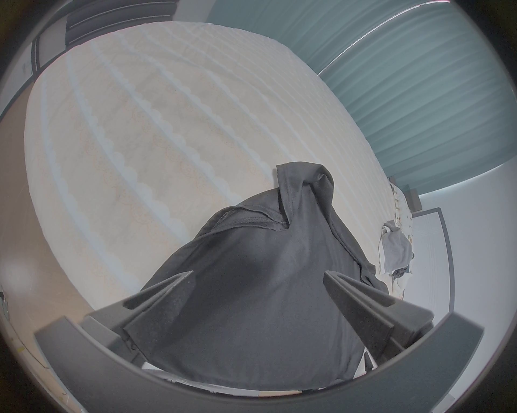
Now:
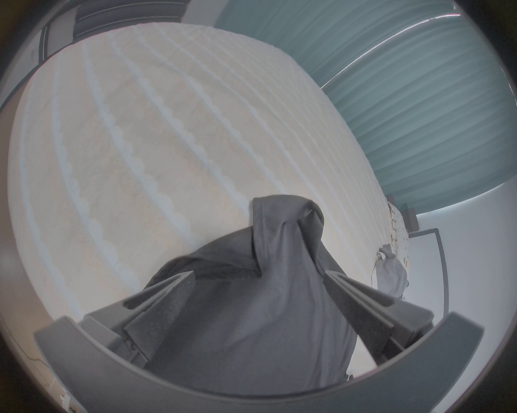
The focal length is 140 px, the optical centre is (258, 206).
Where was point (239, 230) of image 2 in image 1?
[267, 190]
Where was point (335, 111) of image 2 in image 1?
[333, 97]
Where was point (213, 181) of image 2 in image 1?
[242, 153]
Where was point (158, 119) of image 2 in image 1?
[189, 104]
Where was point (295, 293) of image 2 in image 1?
[315, 248]
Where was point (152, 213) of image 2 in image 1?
[197, 176]
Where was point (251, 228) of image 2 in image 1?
[277, 188]
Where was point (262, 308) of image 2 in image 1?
[291, 257]
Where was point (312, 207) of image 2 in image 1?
[323, 172]
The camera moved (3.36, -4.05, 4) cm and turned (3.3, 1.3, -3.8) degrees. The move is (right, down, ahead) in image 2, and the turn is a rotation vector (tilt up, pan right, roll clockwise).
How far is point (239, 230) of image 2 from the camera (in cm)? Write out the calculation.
Same point in image 1: (267, 190)
Lens distortion: small
With the camera's turn undone = (267, 190) rotated by (-3.3, -1.3, 3.8) degrees = (265, 199)
Shift in y = 199 - 230 = -31 px
Pixels from centre = 199 - 206 = -7 px
Depth = (focal length × move down - pixels from centre × move ahead) / shift = (140 × (-4.05) - (-7) × 4) / (-31) = (-567 - (-28)) / (-31) = -539 / (-31) = 17.4 cm
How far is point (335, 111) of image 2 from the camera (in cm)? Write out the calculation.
Same point in image 1: (333, 97)
Lens distortion: too large to triangulate
Depth ≈ 73.4 cm
